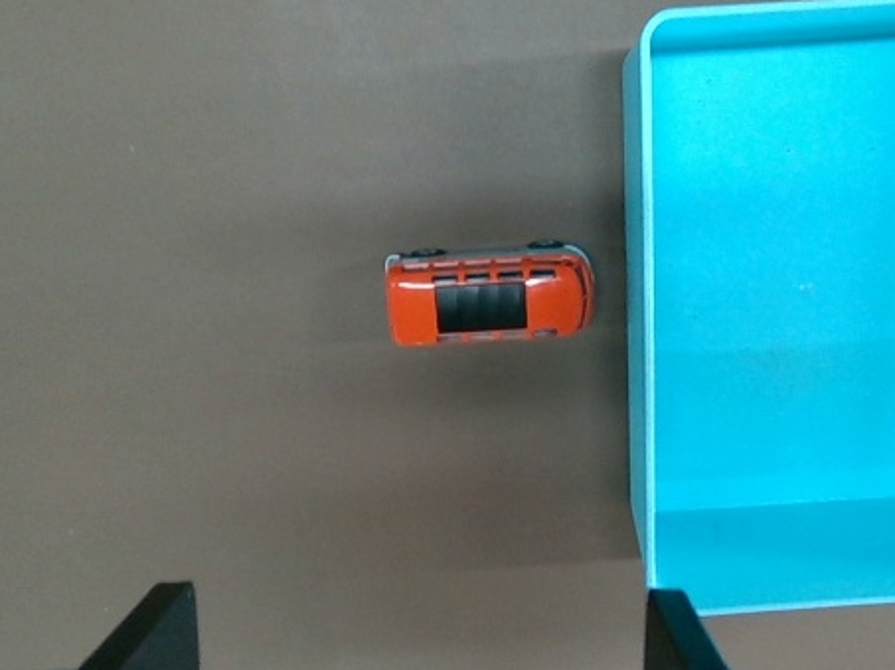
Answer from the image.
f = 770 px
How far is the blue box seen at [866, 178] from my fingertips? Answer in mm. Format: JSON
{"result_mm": 409}
